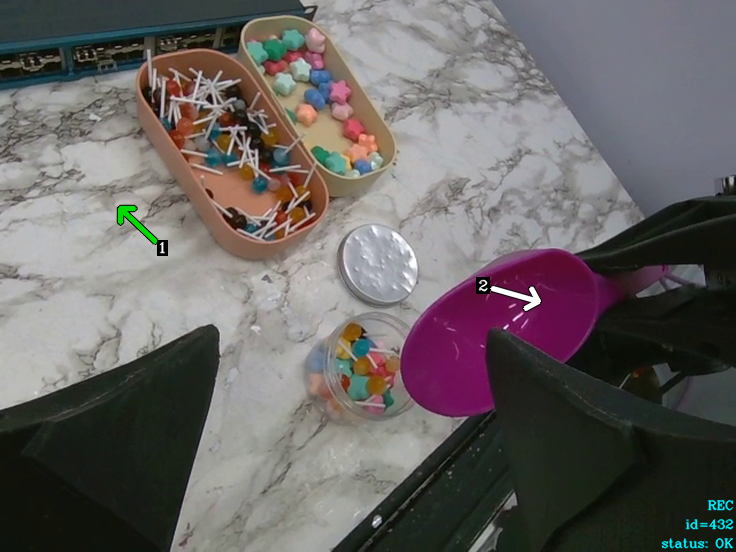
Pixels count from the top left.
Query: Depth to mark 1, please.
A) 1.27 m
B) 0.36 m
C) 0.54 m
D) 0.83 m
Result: B) 0.36 m
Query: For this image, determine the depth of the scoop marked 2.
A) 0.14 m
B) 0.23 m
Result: B) 0.23 m
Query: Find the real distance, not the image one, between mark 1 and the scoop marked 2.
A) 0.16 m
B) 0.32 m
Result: B) 0.32 m
